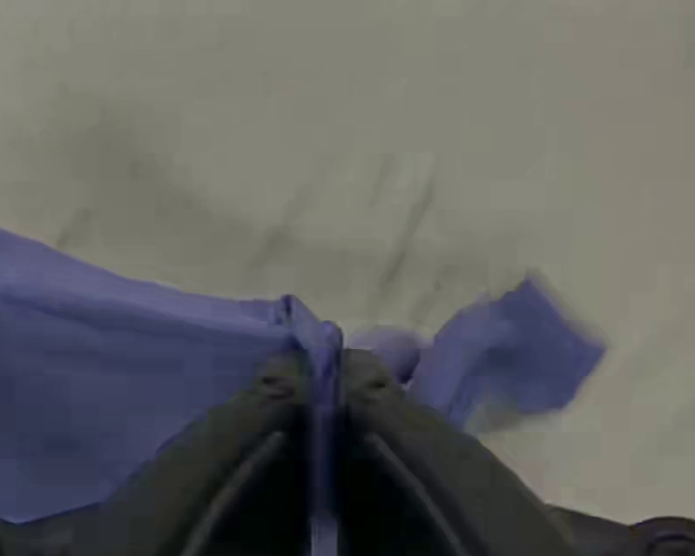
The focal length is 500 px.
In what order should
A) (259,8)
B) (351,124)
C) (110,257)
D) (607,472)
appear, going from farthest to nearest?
(259,8) > (351,124) > (110,257) > (607,472)

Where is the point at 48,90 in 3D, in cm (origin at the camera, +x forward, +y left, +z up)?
(48.1, 35.3, 20.3)

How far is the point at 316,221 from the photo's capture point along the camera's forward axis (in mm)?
401

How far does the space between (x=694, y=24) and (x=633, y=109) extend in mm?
317

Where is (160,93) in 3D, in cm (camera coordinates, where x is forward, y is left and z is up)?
(47.8, 20.1, 19.1)

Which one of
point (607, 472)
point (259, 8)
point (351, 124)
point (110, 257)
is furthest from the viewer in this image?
point (259, 8)

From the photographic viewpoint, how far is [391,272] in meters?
0.38

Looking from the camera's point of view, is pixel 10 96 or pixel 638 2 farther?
pixel 638 2

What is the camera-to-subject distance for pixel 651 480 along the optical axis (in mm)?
295

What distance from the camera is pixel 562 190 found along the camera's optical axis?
419mm

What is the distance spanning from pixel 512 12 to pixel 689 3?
382 mm

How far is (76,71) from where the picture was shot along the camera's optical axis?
19.57 inches

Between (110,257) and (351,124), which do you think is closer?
(110,257)

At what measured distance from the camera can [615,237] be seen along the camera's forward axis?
39.4 cm

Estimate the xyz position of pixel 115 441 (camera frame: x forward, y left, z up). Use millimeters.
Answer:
(241, 120, -93)

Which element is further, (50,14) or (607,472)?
(50,14)

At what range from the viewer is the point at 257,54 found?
51.1 centimetres

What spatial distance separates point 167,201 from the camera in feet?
1.33

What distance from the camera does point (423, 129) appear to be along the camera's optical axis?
1.491ft

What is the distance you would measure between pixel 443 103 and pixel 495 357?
0.27 meters

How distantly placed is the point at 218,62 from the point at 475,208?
1.071 ft

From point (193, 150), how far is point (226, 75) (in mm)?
114

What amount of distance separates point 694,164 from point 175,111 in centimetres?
55.0
